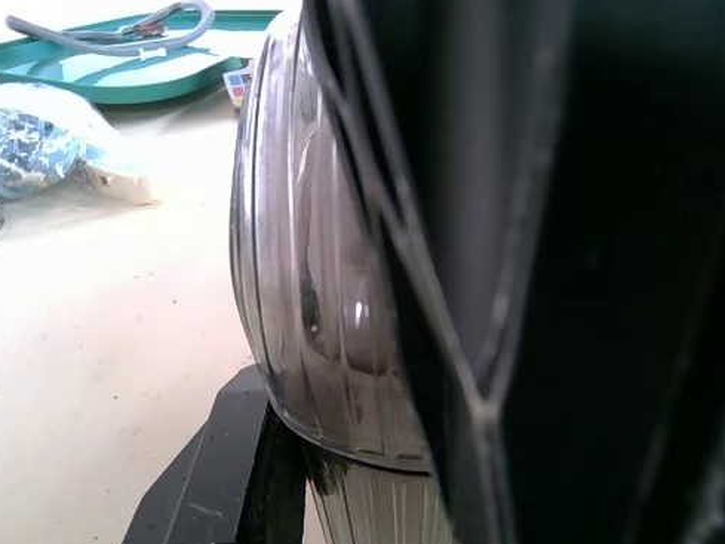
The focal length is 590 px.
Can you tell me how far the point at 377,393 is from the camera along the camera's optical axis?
2.51 inches

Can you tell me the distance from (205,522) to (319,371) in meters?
0.020

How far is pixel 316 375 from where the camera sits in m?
0.065

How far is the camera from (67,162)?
0.329 meters

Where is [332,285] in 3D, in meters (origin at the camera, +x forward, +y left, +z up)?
(0.061, 0.003, -0.001)

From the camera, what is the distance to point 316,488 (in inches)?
3.34

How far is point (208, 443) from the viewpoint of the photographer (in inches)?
2.61

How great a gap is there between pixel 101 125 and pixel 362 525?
1.042 ft

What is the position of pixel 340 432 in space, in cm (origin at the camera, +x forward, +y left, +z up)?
(6.7, 0.3, -1.9)

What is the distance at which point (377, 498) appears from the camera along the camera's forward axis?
0.245ft

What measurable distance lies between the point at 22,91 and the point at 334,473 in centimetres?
34.3

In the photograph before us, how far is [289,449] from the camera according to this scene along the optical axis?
0.074 m

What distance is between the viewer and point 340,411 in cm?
6.6

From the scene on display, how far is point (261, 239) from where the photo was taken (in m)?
0.065

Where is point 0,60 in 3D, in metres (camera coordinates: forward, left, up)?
(0.495, 0.301, 0.176)

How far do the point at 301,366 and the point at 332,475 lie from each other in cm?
1.9
